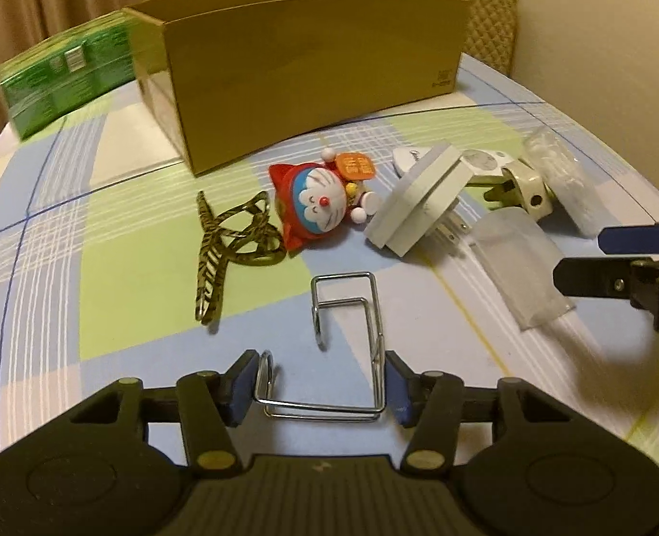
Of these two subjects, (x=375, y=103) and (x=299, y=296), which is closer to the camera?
(x=299, y=296)

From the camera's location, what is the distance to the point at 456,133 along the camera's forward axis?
335 mm

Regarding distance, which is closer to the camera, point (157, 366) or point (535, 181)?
point (157, 366)

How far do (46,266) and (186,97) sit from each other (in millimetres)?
164

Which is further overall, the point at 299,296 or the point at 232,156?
the point at 232,156

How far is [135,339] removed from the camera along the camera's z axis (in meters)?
0.178

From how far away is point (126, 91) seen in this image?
399 millimetres

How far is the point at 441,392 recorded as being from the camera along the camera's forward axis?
8.9 cm

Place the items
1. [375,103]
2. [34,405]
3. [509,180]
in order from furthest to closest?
[375,103], [509,180], [34,405]

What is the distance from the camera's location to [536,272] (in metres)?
0.214

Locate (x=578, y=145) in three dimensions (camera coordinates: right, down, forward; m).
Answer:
(0.314, -0.155, 0.352)

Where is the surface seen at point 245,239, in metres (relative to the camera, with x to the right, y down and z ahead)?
(-0.053, -0.018, 0.222)

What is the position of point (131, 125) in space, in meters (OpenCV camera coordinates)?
(-0.221, -0.159, 0.333)

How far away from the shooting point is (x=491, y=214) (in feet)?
0.770

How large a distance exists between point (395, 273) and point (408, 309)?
0.026m

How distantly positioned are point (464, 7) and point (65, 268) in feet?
1.512

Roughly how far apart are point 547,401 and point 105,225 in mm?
288

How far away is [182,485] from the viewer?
51 mm

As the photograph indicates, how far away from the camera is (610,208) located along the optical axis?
274 millimetres

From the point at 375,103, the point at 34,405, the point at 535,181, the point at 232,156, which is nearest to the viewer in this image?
the point at 34,405

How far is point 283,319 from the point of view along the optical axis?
0.627 feet

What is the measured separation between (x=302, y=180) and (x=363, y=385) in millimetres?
116

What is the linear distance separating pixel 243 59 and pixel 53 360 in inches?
9.36
